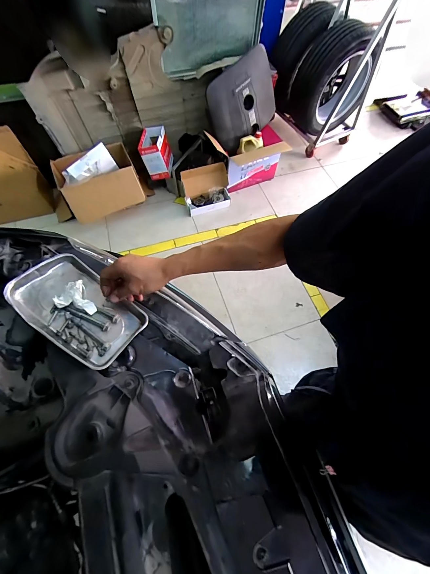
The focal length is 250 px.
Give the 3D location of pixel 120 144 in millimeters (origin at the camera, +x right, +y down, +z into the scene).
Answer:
(-601, -914, 1596)

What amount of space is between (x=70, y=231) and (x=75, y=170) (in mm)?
382

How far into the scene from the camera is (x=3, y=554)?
18.58 inches

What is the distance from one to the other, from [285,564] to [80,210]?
1.722 m

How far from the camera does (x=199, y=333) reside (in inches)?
23.24

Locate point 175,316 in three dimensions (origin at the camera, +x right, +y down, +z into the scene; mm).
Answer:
(-92, 69, 588)

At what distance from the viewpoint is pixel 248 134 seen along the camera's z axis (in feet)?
6.045

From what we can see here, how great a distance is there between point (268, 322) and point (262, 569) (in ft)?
3.853

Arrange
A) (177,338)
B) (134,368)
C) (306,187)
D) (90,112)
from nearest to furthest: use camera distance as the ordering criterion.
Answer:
(134,368), (177,338), (90,112), (306,187)

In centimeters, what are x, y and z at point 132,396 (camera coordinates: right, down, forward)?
(-15.1, 19.9, 46.2)

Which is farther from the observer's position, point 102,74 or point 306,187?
point 306,187

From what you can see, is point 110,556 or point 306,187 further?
point 306,187

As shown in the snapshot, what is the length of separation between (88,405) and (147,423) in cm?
10.7

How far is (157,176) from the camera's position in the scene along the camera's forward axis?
69.65 inches

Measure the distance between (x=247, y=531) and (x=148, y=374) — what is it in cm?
29.6

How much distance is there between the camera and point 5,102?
124.4 cm

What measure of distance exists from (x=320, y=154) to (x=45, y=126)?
6.797ft

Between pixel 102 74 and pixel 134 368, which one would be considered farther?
pixel 102 74

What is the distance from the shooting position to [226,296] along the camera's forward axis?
154.0cm

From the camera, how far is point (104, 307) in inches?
20.32

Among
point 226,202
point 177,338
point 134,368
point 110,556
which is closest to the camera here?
point 110,556

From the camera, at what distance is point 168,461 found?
16.77 inches

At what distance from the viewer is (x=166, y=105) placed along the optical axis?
1.571 m
